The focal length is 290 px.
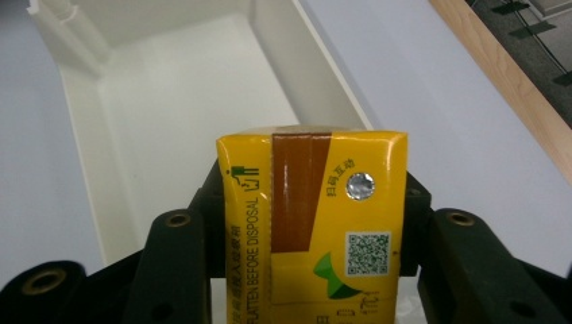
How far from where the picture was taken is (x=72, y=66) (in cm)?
26.4

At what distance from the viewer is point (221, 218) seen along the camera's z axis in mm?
78

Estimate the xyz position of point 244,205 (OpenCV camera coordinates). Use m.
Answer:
(-0.010, 0.011, 0.072)

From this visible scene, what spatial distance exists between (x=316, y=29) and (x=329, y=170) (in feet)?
1.00

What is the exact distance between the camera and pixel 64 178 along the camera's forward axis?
0.835ft

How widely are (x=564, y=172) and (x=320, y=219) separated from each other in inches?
14.38

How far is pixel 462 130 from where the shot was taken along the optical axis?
298mm

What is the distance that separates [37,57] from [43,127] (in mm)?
85

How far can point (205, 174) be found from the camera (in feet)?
0.86

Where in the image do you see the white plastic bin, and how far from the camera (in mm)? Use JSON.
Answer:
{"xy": [81, 142], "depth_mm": 236}

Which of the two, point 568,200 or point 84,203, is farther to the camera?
point 568,200

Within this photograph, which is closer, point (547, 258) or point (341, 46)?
point (547, 258)

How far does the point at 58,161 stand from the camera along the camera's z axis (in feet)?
0.85

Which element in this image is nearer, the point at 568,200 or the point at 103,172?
the point at 103,172

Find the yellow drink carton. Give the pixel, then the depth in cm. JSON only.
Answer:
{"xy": [313, 216], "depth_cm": 7.1}

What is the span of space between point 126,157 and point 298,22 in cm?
19.0

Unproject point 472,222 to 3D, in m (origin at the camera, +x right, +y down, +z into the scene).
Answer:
(0.047, 0.015, 0.073)

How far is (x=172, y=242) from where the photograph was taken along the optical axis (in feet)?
0.21

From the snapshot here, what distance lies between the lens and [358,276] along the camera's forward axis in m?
0.07
